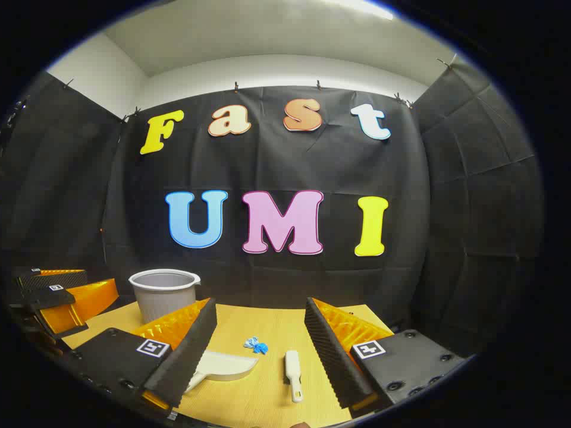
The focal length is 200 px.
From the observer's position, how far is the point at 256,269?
792mm

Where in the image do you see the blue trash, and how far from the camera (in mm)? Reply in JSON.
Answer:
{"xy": [256, 345], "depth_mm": 459}

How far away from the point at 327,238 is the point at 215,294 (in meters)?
0.601

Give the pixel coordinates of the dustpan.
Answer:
(223, 365)

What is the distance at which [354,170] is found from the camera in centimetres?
82.8

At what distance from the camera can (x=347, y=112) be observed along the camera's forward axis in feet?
2.838

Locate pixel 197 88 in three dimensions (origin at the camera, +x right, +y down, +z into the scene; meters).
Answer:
(-0.517, -0.929, 0.858)

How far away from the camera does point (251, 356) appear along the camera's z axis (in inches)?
15.95

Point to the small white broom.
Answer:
(293,368)

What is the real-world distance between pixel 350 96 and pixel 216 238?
1.165 meters

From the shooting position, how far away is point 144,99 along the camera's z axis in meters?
0.818

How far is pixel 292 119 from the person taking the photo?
0.841 metres

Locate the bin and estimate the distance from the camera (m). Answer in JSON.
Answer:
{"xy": [163, 294], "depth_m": 0.373}

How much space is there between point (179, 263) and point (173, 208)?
30.2 cm

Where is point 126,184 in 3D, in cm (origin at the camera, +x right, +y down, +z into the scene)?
(-85.9, -19.5, 75.5)

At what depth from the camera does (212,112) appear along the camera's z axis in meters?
0.821

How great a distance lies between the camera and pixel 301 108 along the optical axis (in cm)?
85.2

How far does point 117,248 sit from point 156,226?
30.3 centimetres
